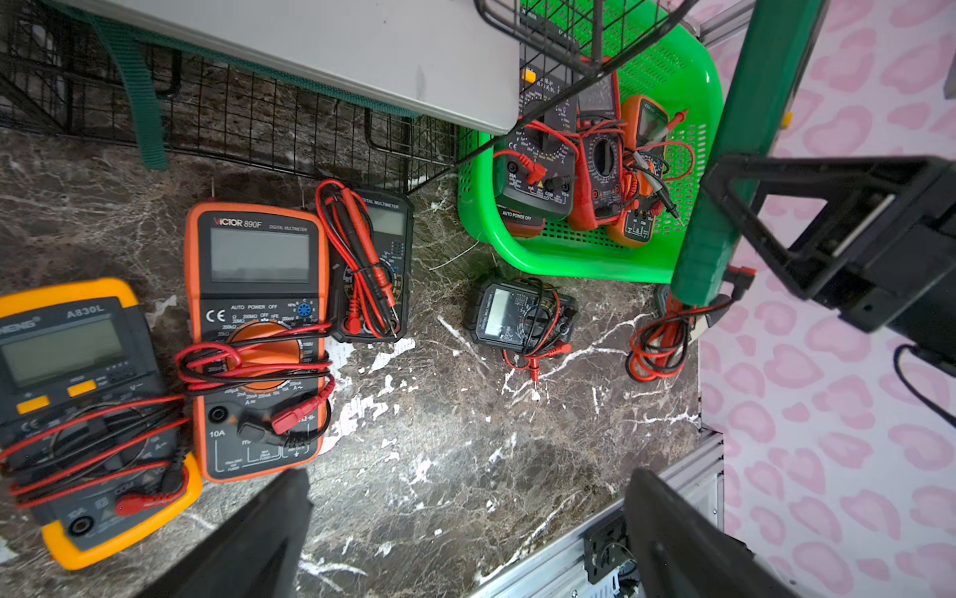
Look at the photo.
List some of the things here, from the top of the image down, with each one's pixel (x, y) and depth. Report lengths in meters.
green strap: [118, 39]; 0.138 m
black wire basket: [90, 40]; 0.207 m
green plastic basket: [677, 72]; 0.402 m
orange multimeter: [644, 117]; 0.418 m
orange multimeter: [599, 199]; 0.378 m
small black multimeter: [390, 214]; 0.279 m
red black test lead: [343, 214]; 0.244 m
orange multimeter: [519, 225]; 0.332 m
small black multimeter: [513, 316]; 0.338 m
orange multimeter: [256, 370]; 0.209 m

